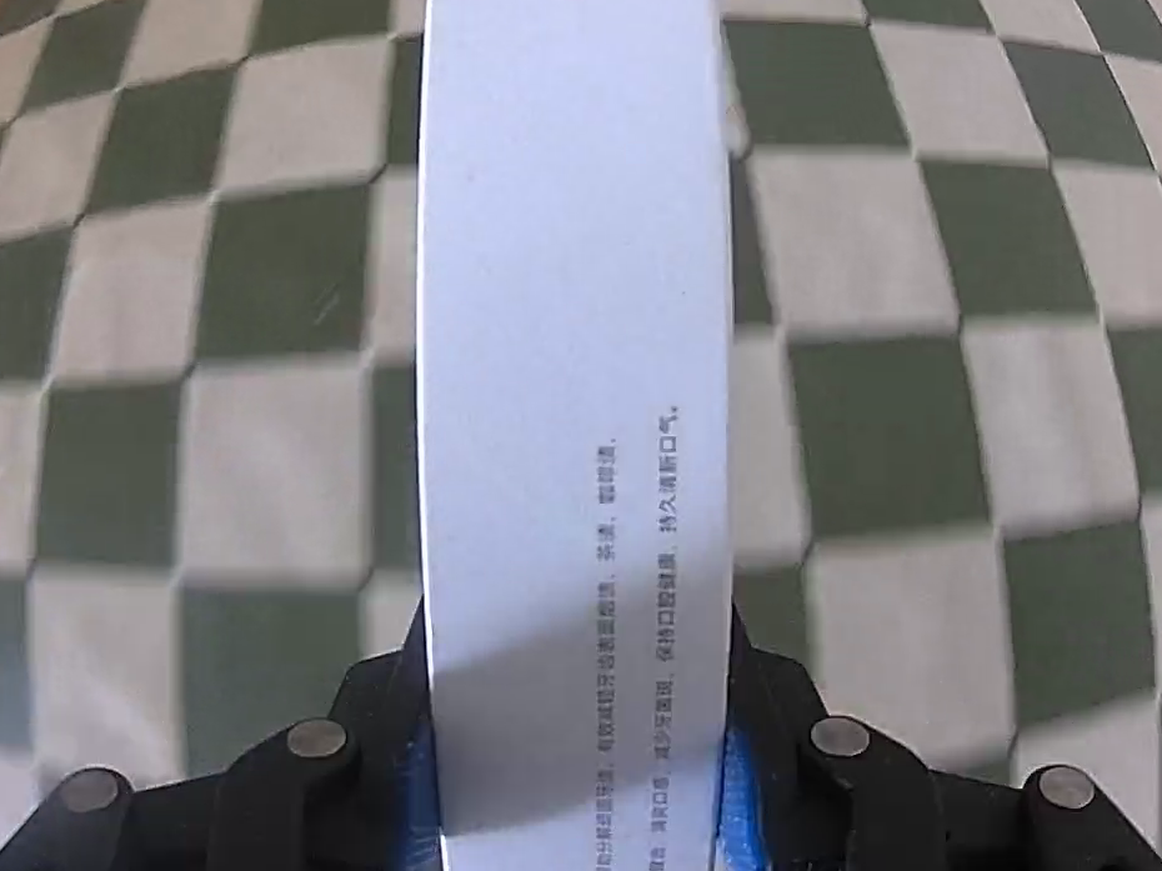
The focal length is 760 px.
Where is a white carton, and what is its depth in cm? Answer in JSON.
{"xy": [576, 234], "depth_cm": 8.6}
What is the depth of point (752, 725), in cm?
8.5
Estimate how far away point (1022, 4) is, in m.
0.341
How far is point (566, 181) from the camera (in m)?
0.086
